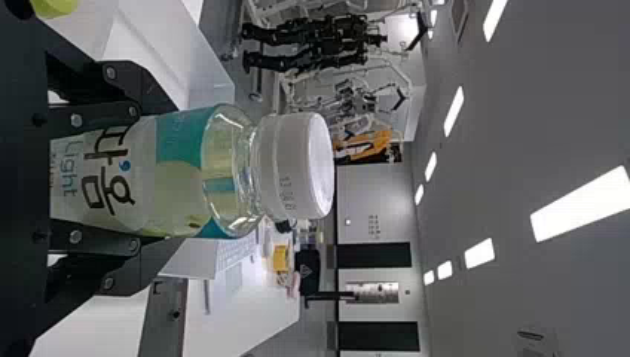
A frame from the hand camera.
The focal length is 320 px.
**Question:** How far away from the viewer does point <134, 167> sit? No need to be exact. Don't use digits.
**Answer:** One hundred twenty-four millimetres

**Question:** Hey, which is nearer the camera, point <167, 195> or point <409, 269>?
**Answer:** Point <167, 195>

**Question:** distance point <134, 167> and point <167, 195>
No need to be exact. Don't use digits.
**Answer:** Seventeen millimetres

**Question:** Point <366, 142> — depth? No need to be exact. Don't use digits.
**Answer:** Four thousand nine hundred seventy-four millimetres

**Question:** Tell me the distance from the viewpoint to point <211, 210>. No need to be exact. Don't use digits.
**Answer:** One hundred twenty-five millimetres

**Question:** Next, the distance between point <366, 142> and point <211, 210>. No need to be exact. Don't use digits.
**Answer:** Four thousand nine hundred thirty-nine millimetres

